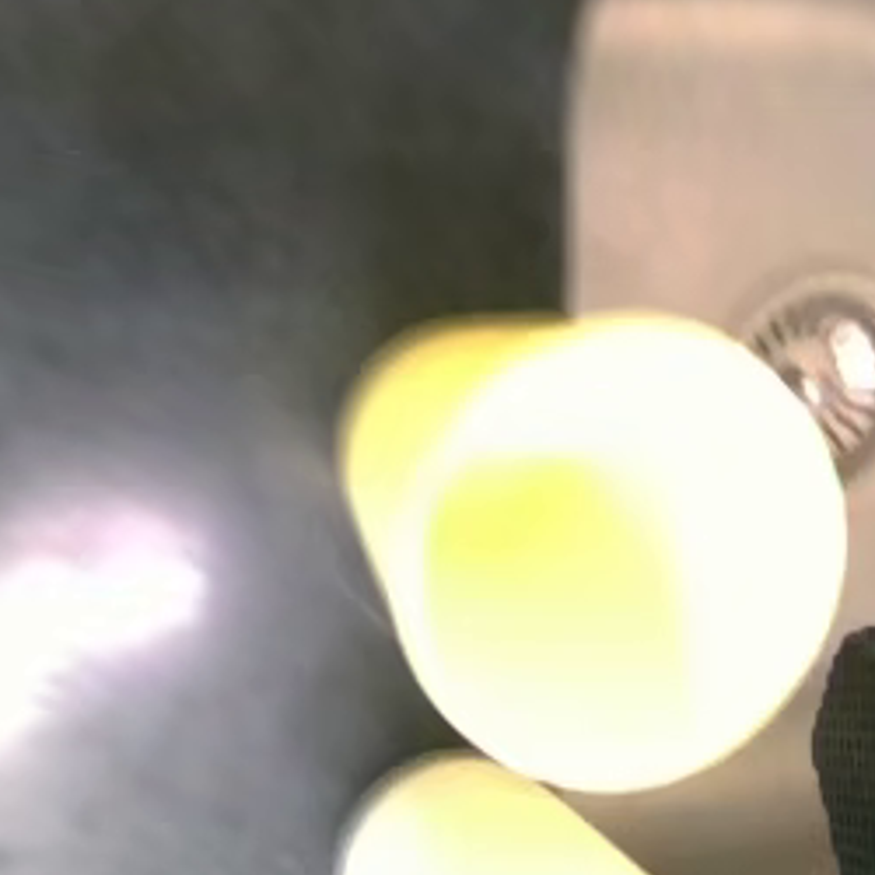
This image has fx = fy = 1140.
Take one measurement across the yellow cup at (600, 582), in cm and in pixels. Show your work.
Real size ≈ 8.1 cm
Edge pixels: (584, 317), (613, 792)
Size in pixels = √((613 − 584)² + (792 − 317)²) = 476 px
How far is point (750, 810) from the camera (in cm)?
29.1
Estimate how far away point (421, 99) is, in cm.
25.6
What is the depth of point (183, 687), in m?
0.255
